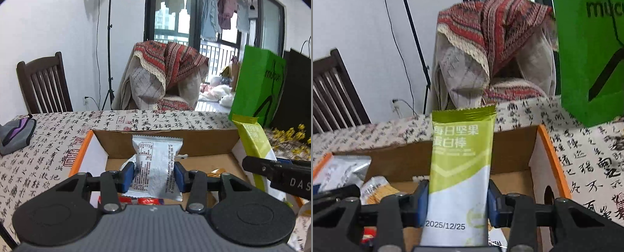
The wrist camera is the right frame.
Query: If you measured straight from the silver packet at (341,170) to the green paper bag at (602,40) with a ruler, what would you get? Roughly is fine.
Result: approximately 0.39 meters
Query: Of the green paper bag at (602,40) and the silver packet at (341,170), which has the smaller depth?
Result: the silver packet
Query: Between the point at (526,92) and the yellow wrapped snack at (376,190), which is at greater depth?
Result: the point at (526,92)
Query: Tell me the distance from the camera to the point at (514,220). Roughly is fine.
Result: approximately 0.08 meters
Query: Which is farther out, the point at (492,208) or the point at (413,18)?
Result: the point at (413,18)
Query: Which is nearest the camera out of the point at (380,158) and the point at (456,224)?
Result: the point at (456,224)
